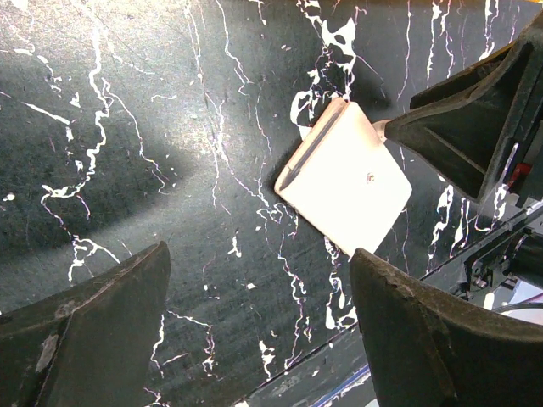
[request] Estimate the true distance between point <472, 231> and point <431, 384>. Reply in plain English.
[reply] The distance from point <472, 231> to point <431, 384> is 377 millimeters.
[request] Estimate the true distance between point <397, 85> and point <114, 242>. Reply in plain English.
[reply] The distance from point <397, 85> to point <114, 242> is 221 millimeters.
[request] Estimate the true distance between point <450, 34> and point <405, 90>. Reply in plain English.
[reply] The distance from point <450, 34> to point <405, 90> is 59 millimeters.
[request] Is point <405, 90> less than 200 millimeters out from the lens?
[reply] No
